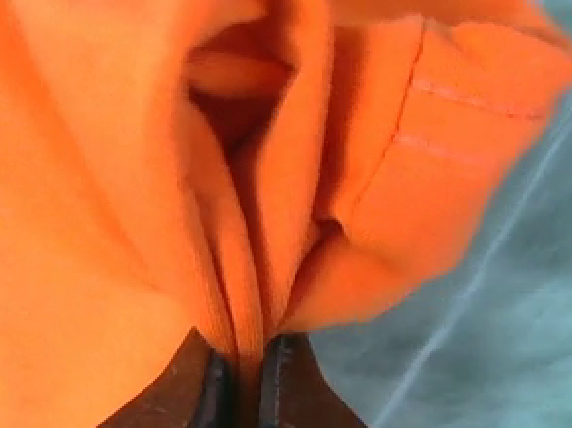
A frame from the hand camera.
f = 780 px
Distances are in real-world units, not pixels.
From the spot at (256, 95) to the spot at (266, 89) it is 0.2 centimetres.
In terms of distance to the camera, between the spot at (266, 89) and the spot at (217, 401) the larger belongs to the spot at (266, 89).
The spot at (256, 95) lies at roughly 14.1 centimetres from the camera.
Between the spot at (162, 158) and the spot at (114, 362), the greater distance from the camera belongs to the spot at (114, 362).
distance from the spot at (246, 364) to the spot at (162, 158) is roughly 3.5 centimetres
The camera is separated from the spot at (246, 364) by 11.4 centimetres.
